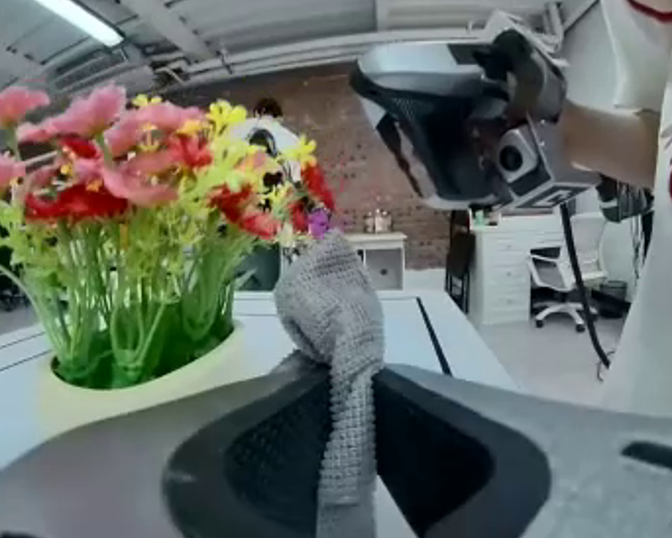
[INFO] point (342, 189) depth: 2.95 m
[INFO] more distant: point (560, 12) or point (474, 197): point (560, 12)
[INFO] spatial distance point (474, 197) to point (560, 309): 2.64 m
[INFO] point (283, 46) distance from lens: 2.38 m
[INFO] Euclidean distance point (283, 46) to point (342, 189): 1.58 m
[INFO] true distance point (560, 12) to point (264, 87): 3.30 m
[INFO] point (560, 309) depth from viewpoint: 2.13 m
[INFO] depth of point (264, 87): 2.82 m
